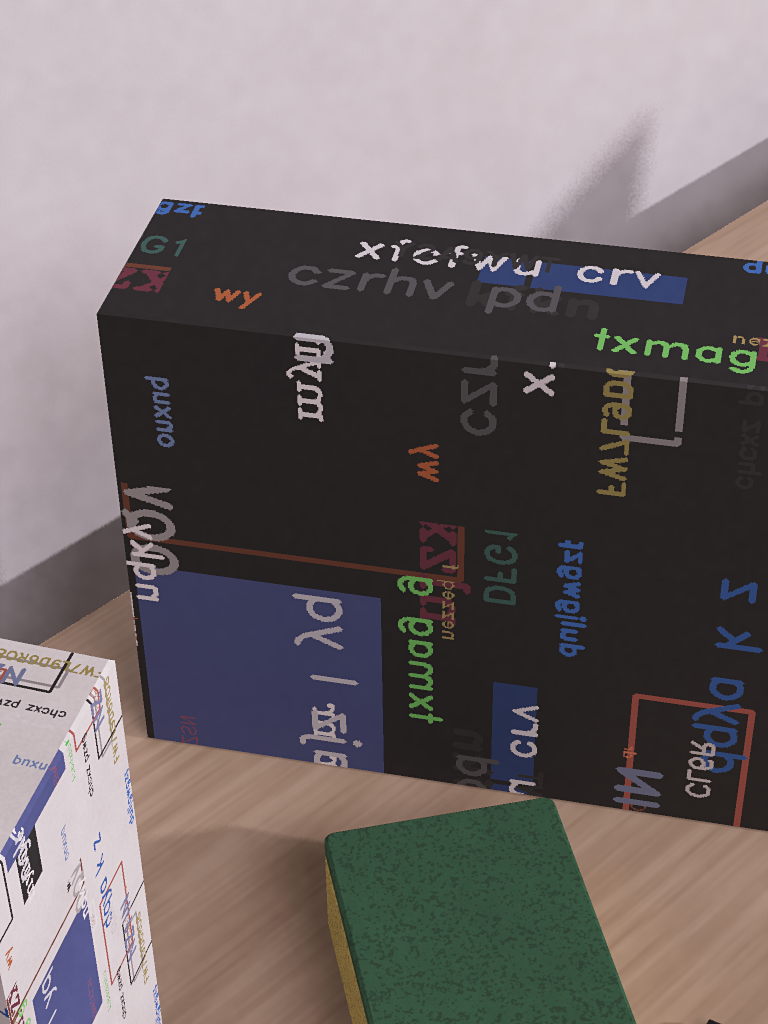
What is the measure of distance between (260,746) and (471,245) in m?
0.176

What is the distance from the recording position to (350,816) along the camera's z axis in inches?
25.10

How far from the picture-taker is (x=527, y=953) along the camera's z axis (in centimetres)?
54.9

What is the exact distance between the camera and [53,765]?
36.7cm

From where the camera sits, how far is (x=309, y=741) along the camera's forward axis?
64.8cm

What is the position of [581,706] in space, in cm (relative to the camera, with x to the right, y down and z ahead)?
(5.8, 5.7, 61.4)

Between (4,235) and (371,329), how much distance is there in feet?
0.606

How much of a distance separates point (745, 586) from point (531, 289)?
0.328 feet

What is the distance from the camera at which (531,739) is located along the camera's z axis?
0.627 meters

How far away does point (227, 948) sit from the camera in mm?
599

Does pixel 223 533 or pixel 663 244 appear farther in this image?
pixel 663 244

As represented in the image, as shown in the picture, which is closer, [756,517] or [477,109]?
[756,517]

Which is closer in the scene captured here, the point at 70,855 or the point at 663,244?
the point at 70,855

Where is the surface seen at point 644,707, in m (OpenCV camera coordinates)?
(0.076, 0.057, 0.608)

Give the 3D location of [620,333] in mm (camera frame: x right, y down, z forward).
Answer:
(62, -47, 549)

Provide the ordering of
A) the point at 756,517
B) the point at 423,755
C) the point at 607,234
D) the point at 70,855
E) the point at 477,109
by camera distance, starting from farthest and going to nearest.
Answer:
the point at 607,234 > the point at 477,109 > the point at 423,755 > the point at 756,517 > the point at 70,855

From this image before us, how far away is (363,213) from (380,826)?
0.305 m

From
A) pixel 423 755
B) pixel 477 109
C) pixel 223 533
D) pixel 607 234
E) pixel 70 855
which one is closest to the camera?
pixel 70 855

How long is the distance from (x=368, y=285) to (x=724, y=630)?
0.138m

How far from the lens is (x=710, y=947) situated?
1.959 ft

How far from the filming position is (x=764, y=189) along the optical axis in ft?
3.358

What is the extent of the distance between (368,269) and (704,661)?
146 mm

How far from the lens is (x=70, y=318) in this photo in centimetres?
72.4
